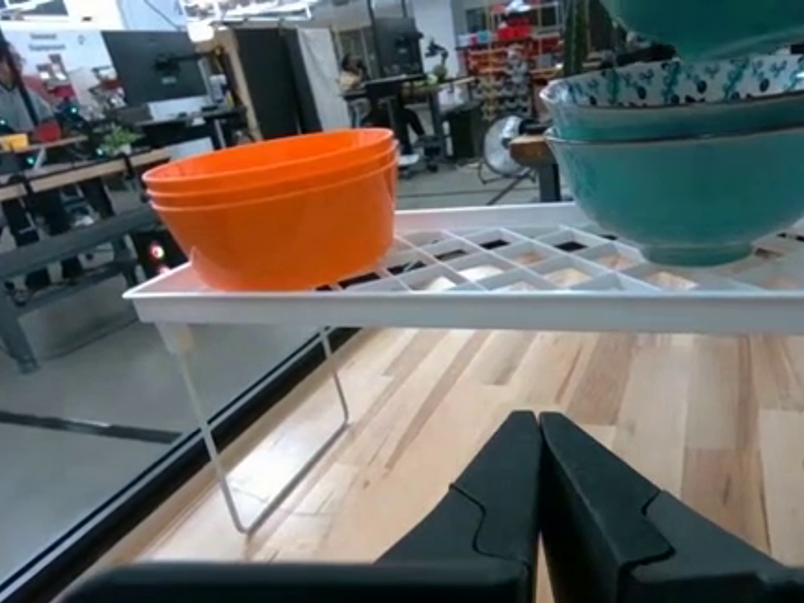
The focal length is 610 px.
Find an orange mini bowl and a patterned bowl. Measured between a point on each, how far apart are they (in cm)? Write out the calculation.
Orange mini bowl: pixel (293, 241), depth ≈ 25.6 cm
Patterned bowl: pixel (698, 110), depth ≈ 19.1 cm
Gap across the image ≈ 15.3 cm
Depth gap = 25.6 - 19.1 = 6.5 cm
Straight-line distance = √(gap across the image² + depth gap²) = √(15.3² + 6.5²) = 16.6 cm
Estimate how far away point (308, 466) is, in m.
0.403
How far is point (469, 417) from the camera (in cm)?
43.4
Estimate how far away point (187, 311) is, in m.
0.273
